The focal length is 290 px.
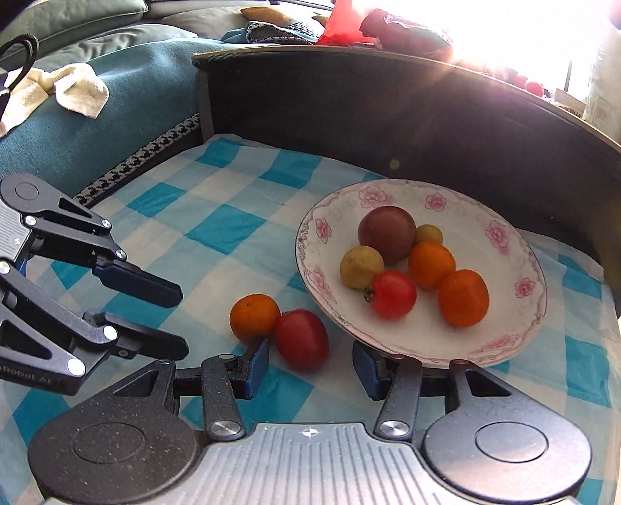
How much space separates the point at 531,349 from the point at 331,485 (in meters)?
0.189

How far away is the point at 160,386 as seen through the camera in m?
0.070

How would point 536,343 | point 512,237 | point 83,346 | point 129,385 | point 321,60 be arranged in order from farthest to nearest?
point 321,60
point 512,237
point 536,343
point 83,346
point 129,385

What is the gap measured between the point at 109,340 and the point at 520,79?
2.370 feet

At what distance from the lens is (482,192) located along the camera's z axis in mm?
243

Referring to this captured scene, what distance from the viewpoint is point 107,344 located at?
0.332 feet

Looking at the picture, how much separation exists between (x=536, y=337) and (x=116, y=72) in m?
0.535

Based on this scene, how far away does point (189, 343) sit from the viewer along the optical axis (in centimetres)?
17.0

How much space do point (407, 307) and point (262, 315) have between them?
84mm

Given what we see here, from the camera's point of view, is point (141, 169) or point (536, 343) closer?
point (536, 343)

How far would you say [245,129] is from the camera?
0.354 metres

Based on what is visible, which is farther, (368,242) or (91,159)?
(91,159)

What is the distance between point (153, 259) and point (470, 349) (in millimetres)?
245

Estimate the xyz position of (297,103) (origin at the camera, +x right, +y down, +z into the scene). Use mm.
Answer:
(-14, -194, 285)

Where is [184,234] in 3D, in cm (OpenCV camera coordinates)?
(-11.3, -3.6, 24.2)

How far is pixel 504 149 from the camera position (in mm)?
201

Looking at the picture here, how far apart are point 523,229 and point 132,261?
15.03 inches

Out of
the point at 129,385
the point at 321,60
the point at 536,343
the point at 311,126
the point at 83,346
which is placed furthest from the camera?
the point at 311,126

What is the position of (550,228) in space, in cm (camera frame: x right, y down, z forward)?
(24.9, -4.7, 21.8)

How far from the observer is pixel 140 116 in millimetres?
283

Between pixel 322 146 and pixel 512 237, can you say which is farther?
pixel 322 146

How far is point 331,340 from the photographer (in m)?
0.171

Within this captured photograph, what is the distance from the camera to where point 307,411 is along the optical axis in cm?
14.0
